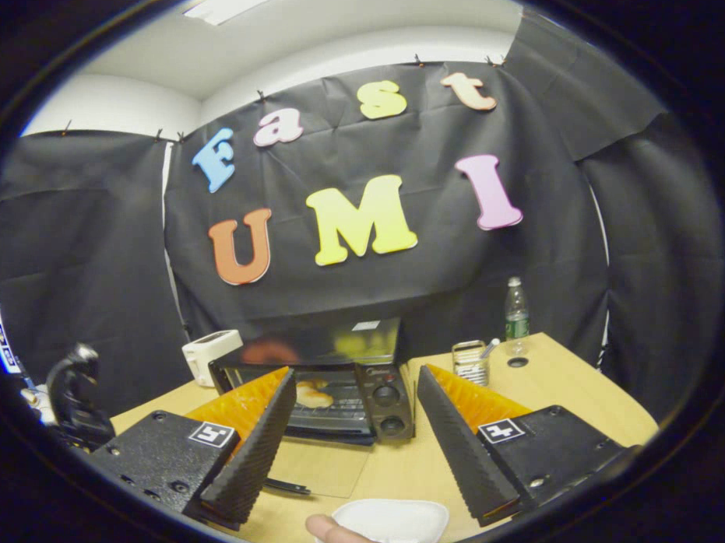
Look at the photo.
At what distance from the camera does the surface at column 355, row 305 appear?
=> 33.3 in
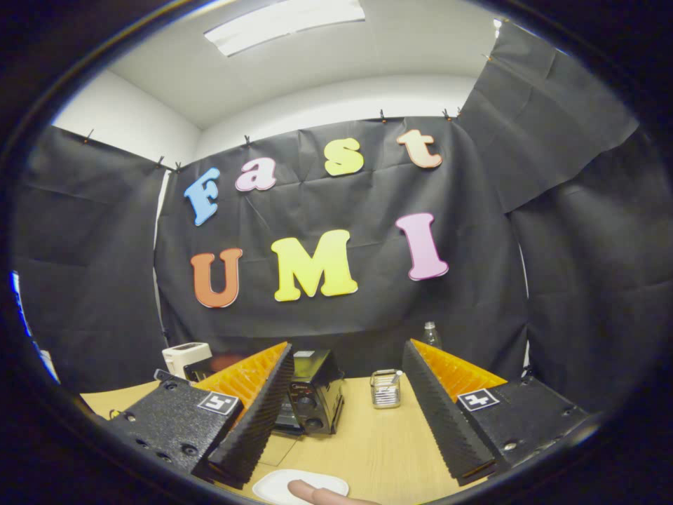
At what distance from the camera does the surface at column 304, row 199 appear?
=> 42.1 in
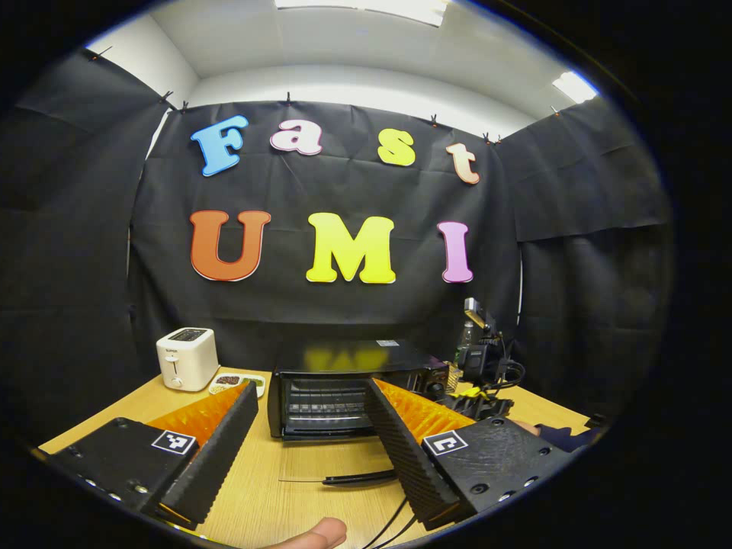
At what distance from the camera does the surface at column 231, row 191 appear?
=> 29.9 in
